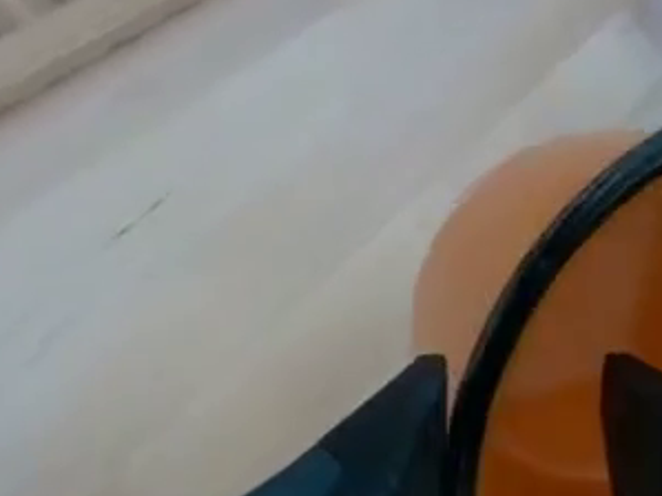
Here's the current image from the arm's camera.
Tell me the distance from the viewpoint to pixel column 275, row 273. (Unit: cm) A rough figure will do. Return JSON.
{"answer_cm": 31}
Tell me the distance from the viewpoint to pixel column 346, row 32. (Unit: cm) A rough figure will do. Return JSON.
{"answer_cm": 36}
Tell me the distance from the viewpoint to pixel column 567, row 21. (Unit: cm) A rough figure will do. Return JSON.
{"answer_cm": 41}
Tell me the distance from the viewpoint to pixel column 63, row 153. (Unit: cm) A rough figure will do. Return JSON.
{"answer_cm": 30}
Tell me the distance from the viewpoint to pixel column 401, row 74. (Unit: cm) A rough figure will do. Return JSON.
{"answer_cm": 36}
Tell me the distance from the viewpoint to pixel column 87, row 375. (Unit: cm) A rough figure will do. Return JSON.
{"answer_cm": 28}
